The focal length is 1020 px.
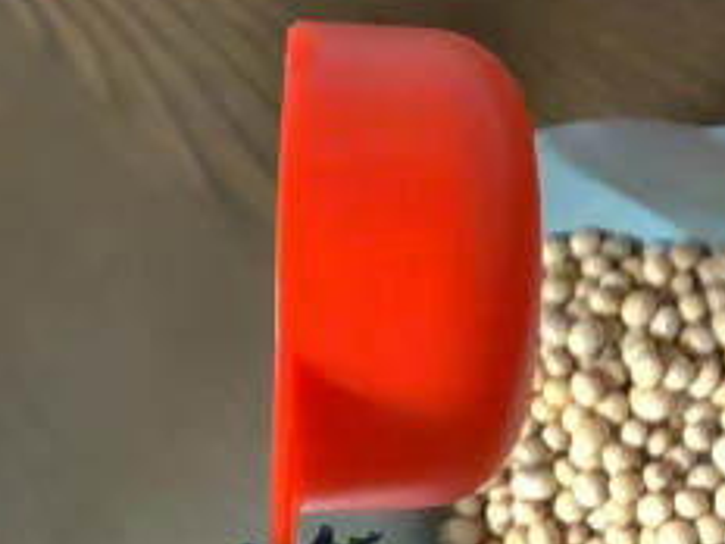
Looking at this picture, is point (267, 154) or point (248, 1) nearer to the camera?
point (267, 154)

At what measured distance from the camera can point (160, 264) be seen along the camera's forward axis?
366mm

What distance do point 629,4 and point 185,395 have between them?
0.610ft

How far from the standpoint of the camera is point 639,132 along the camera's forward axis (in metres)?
0.195

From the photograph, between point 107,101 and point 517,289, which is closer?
point 517,289

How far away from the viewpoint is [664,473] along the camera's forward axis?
0.208 meters

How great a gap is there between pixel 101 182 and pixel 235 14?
0.277 ft

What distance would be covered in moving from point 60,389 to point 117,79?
0.418ft

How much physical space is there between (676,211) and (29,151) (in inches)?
11.93

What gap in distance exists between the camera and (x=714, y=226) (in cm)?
20.3

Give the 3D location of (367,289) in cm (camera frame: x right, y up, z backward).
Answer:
(0.0, -0.1, -8.8)

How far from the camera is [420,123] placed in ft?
0.311

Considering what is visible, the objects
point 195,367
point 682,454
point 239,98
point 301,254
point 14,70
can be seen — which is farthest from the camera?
point 14,70

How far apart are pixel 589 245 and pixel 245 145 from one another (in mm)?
169

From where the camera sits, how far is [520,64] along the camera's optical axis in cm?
31.0

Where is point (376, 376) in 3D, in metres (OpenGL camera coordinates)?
(0.001, -0.009, -0.088)

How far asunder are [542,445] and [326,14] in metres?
0.194

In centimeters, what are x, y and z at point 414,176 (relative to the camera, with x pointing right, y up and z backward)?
(0.4, 0.9, -9.2)

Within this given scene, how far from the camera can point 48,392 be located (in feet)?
1.248

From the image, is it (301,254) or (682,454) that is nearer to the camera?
(301,254)

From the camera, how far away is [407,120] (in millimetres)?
95

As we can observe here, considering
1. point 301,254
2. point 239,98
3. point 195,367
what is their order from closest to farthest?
point 301,254 → point 195,367 → point 239,98

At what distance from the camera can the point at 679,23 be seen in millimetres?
287
